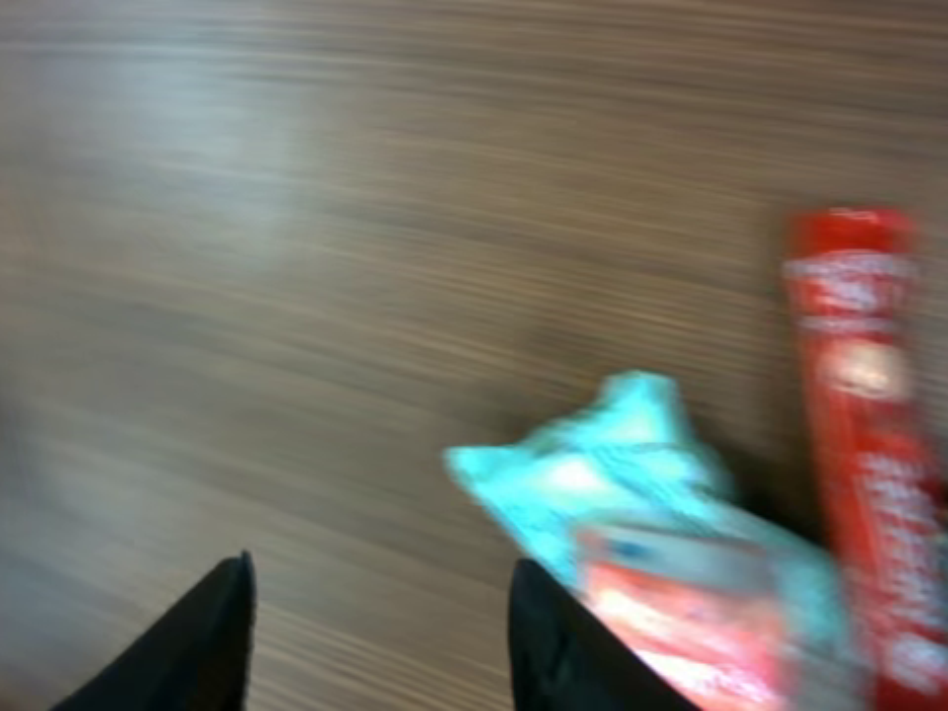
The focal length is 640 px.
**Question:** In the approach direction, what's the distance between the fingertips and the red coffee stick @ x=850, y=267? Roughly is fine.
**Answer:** 5 inches.

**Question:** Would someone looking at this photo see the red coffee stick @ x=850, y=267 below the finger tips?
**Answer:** No.

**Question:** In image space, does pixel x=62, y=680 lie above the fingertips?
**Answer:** No.

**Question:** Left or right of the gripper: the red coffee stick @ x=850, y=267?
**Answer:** Right.

